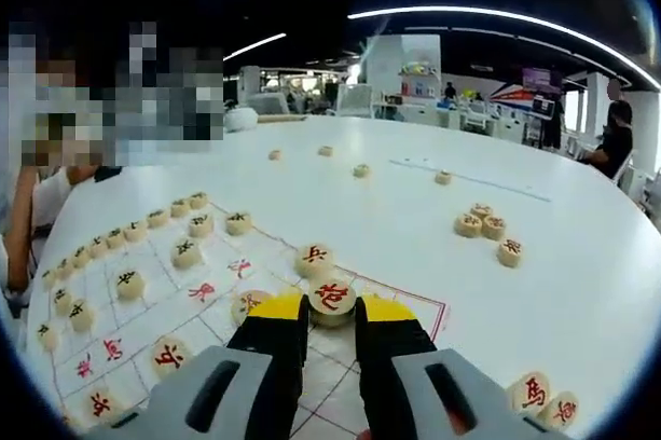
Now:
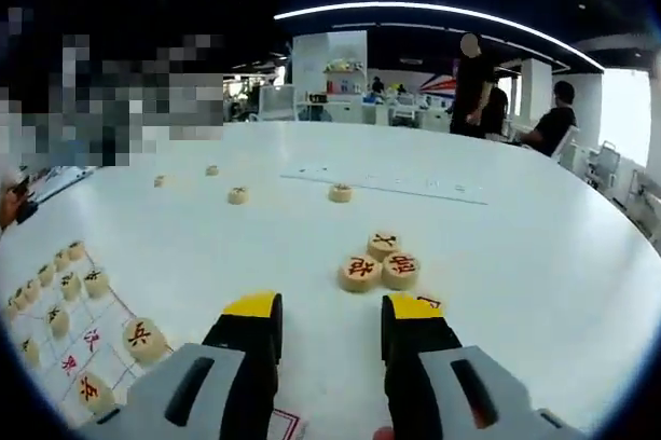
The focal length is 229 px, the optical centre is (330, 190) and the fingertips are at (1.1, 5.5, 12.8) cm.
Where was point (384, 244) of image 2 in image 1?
[482, 210]
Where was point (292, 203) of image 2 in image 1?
[407, 181]
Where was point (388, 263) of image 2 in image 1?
[487, 220]
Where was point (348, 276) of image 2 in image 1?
[465, 224]
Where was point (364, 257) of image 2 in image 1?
[471, 215]
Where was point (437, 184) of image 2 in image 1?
[512, 182]
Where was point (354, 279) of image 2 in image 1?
[468, 226]
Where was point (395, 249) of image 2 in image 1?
[489, 214]
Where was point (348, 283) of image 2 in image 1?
[465, 228]
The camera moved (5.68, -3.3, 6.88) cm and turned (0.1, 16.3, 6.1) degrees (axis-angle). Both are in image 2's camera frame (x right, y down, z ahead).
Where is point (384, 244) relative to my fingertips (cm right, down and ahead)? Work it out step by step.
Match in image 1: (482, 210)
Lens distortion: large, but it mostly cancels out here
Without the rotation = (482, 210) rotated by (-0.1, -16.3, -6.1) degrees = (402, 197)
Disparity in y = 197 - 244 = -47 px
Pixels from centre = 197 - 190 = 7 px
Depth = (focal length · move down - pixels from centre · move ahead) / disparity = (229 · (-3.3) - 7 · 6.88) / (-47) = (-755.7 - 48.16) / (-47) = -803.86 / (-47) = 17.1 cm
Right of the camera ≈ 4.2 cm
Down from the camera ≈ 4.2 cm
Offset = (right, down, depth) - fingertips = (4.2, 4.2, 17.1) - (1.1, 5.5, 12.8) = (3.1, -1.3, 4.3) cm
Between the fingers? no
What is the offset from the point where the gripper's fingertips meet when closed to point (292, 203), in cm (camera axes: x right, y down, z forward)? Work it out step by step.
Match in image 1: (407, 181)
Lens distortion: too large to triangulate
Depth by eye ≈ 25.0 cm
Right of the camera = (x - centre x) · depth / focal length = (292 - 330) · 25.0 / 229 = -4.1 cm
Down from the camera = (y - centre y) · depth / focal length = (203 - 190) · 25.0 / 229 = 1.4 cm
Offset = (right, down, depth) - fingertips = (-4.1, 1.4, 25.0) - (1.1, 5.5, 12.8) = (-5.2, -4.1, 12.2) cm
Between the fingers? no
